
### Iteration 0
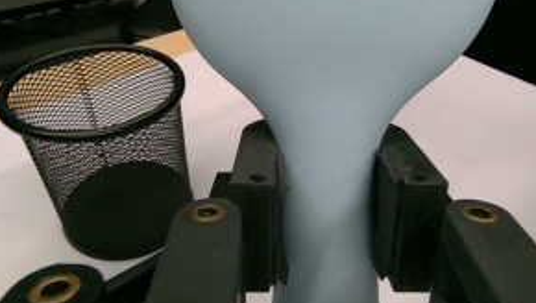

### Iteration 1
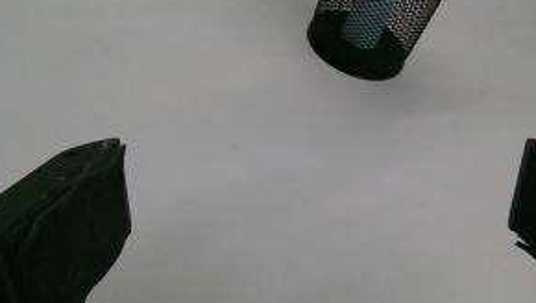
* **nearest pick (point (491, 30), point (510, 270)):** Point (510, 270)
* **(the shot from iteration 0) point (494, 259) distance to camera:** 5.9 centimetres
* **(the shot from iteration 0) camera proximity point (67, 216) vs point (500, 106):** Point (67, 216)
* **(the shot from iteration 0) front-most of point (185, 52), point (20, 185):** Point (20, 185)
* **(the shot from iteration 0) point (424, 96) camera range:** 40.0 centimetres
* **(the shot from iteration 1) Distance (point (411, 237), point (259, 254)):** 8.6 centimetres
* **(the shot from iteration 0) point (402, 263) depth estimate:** 7.8 centimetres
